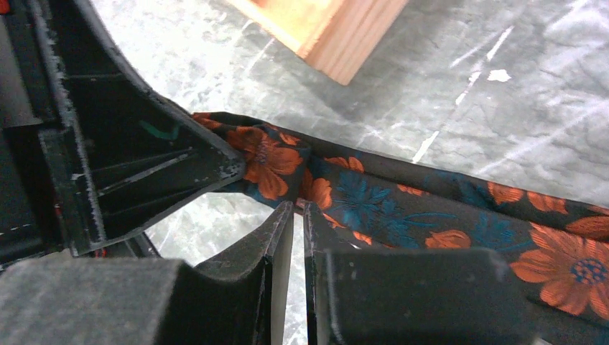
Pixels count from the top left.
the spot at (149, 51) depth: 305 mm.
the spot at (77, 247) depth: 108 mm.
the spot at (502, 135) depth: 147 mm.
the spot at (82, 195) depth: 102 mm.
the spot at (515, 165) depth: 143 mm.
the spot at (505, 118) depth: 146 mm.
